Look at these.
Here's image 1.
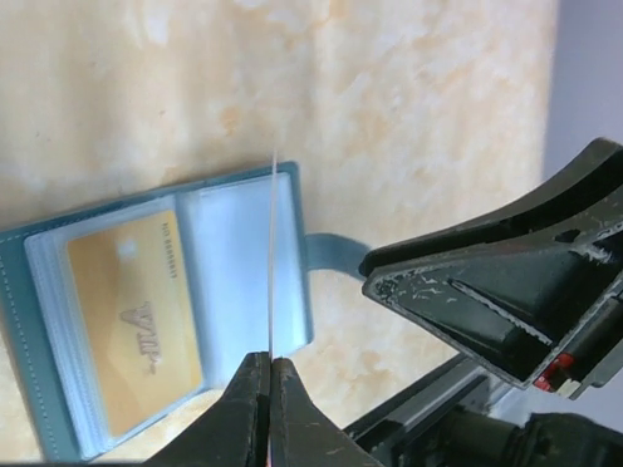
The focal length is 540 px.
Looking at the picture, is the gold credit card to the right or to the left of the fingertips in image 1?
left

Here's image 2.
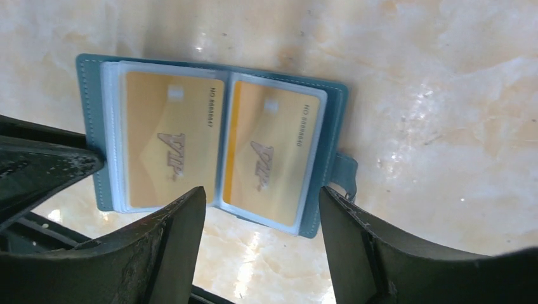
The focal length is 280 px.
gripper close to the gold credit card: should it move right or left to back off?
right

